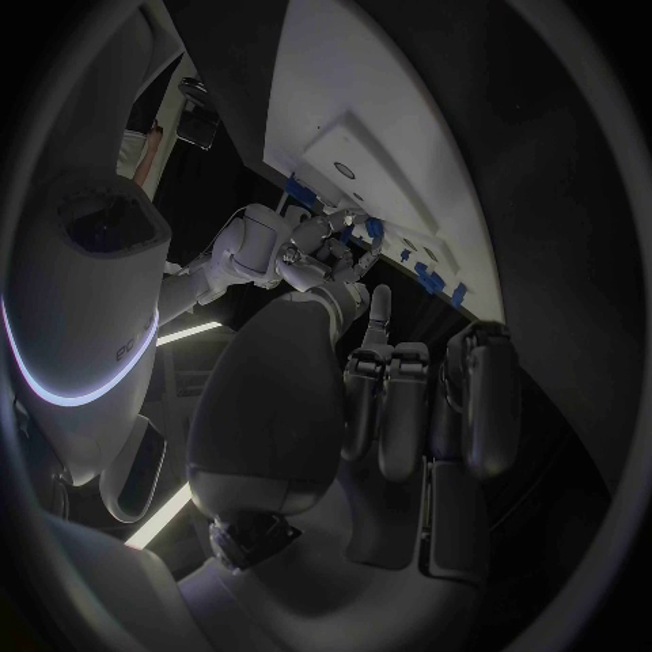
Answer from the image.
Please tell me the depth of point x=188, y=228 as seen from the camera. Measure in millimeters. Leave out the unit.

1097

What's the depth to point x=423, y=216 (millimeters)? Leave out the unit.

131

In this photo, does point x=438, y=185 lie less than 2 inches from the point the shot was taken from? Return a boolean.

false

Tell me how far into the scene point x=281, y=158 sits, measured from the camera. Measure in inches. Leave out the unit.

9.6

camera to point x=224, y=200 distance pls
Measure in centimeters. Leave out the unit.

111.0

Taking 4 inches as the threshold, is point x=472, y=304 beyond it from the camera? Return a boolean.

true

